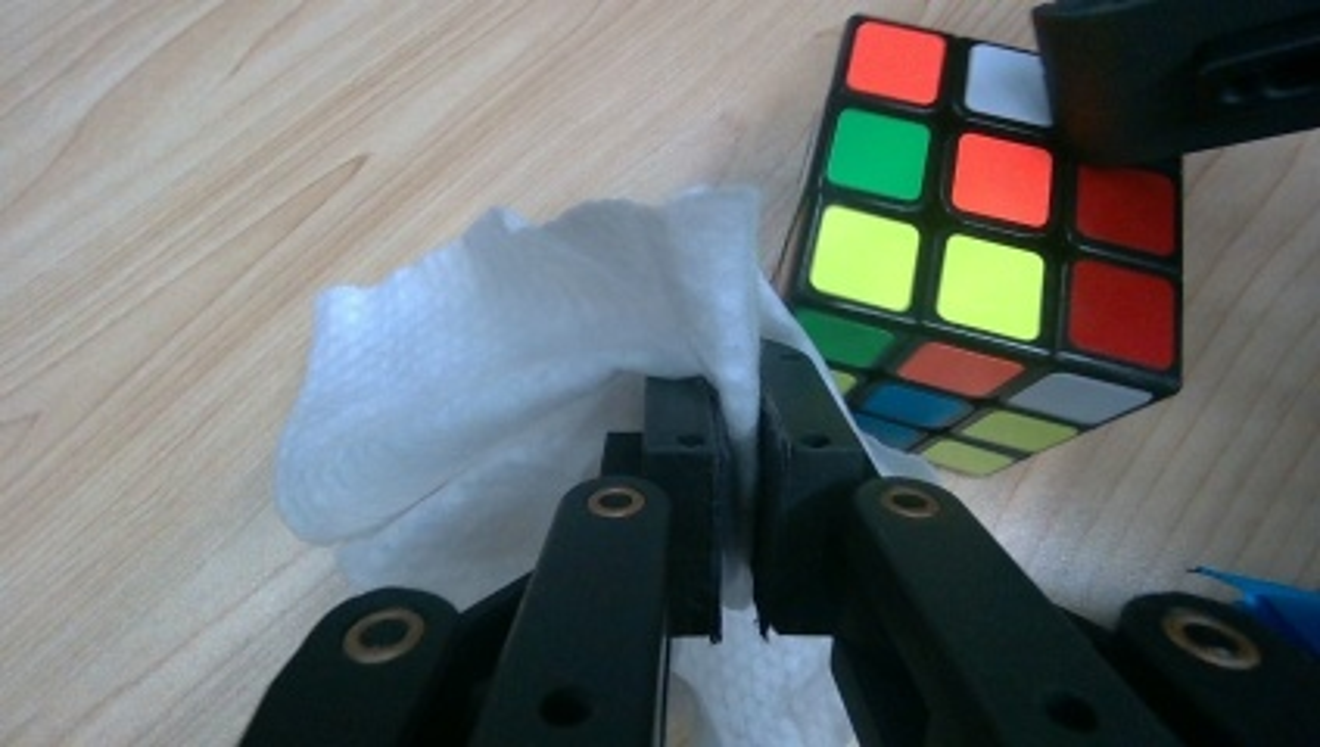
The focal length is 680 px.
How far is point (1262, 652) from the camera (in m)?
0.04
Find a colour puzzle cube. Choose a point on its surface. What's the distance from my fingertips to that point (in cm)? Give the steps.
Where the fingertips would meet: at (717, 419), depth: about 11.4 cm
Colour puzzle cube: at (988, 253), depth: about 9.7 cm
Ahead = object depth - fingertip depth = 9.7 - 11.4 = -1.7 cm
Right of the fingertips: about 3.8 cm
Down from the fingertips: about -2.5 cm
Total distance = sqrt(ahead^2 + right^2 + down^2) = sqrt((-1.7)^2 + 3.8^2 + (-2.5)^2) = 4.9 cm
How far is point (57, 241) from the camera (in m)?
0.16
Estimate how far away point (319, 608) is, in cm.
13.4
